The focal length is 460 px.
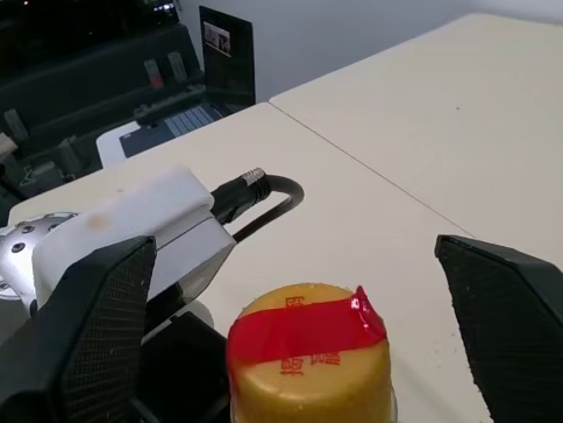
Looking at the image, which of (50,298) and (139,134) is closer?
(50,298)

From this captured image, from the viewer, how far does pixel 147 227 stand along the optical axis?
110 millimetres

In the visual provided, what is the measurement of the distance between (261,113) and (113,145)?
1.222ft

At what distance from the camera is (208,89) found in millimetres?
1043

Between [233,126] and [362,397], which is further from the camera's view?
[233,126]

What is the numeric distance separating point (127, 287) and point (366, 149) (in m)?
0.468

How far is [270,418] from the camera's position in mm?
85

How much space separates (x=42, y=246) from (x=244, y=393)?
0.061m

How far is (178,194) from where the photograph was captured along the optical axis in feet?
0.380

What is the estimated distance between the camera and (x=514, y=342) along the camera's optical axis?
7.7 centimetres

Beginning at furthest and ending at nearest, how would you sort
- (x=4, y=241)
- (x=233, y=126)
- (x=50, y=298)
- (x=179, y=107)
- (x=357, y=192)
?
(x=179, y=107) → (x=233, y=126) → (x=357, y=192) → (x=4, y=241) → (x=50, y=298)

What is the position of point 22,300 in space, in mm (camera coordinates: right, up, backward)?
(-105, -36, -180)

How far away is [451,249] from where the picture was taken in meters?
0.096

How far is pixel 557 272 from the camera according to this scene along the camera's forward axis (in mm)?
78

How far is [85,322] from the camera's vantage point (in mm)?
63

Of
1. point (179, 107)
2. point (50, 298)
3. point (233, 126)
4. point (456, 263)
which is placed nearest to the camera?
point (50, 298)

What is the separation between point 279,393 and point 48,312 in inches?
1.67

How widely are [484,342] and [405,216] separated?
1.110 feet

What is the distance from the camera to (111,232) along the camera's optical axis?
0.354 feet

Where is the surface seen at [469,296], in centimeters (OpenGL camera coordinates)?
(3.6, -1.6, -9.1)

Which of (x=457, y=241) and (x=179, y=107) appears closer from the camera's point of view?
(x=457, y=241)

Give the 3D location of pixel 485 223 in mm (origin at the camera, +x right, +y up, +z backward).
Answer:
(166, -9, -387)

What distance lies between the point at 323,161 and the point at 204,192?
418mm
